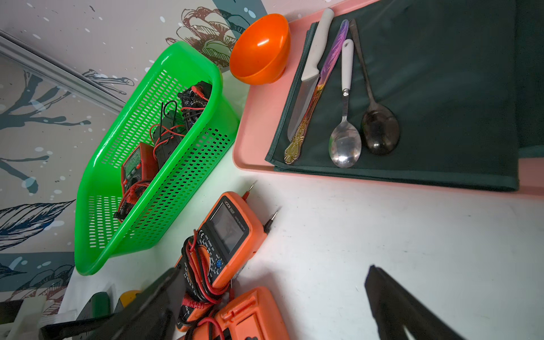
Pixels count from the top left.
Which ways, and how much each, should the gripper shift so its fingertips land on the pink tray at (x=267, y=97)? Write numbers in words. Thirteen millimetres to the left, forty-two millimetres up, two hundred eighty-eight millimetres forward
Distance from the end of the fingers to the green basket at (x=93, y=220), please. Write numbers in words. Four hundred forty-nine millimetres
